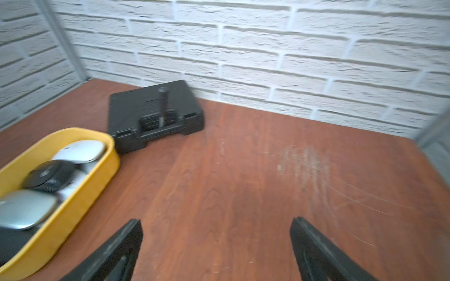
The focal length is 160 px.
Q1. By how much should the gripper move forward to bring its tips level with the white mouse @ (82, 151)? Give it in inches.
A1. 8.7 in.

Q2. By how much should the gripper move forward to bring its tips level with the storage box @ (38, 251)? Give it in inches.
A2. 2.8 in.

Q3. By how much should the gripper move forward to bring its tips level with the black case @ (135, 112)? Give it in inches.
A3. 12.8 in.

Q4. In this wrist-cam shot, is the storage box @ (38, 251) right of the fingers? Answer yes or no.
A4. No.

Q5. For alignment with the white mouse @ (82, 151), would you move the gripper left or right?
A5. Left.

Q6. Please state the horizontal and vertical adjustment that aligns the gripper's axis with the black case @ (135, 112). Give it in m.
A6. Left 0.215 m; down 0.038 m.

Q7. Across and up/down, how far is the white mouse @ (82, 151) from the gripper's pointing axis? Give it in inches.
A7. Left 11.4 in; down 3.3 in.

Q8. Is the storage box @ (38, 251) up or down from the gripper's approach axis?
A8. Down.

